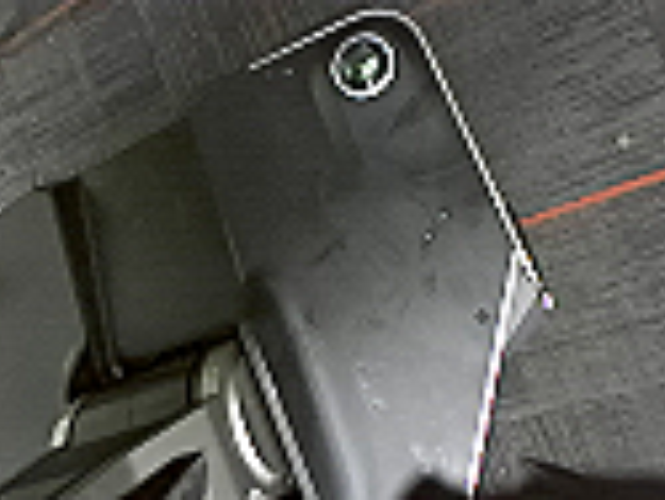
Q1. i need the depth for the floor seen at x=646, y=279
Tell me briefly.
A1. About 60.3 centimetres.

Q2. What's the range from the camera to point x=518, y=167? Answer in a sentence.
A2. I'd estimate 62.4 centimetres.

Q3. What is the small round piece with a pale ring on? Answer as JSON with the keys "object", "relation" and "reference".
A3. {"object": "small round piece with a pale ring", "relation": "on", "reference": "dark grey plate"}

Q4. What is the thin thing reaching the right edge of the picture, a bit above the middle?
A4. A red-orange line

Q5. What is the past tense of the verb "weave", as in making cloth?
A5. Wove

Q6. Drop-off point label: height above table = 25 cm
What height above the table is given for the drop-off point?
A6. 25 cm

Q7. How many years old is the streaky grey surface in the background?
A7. Can't tell from the photo

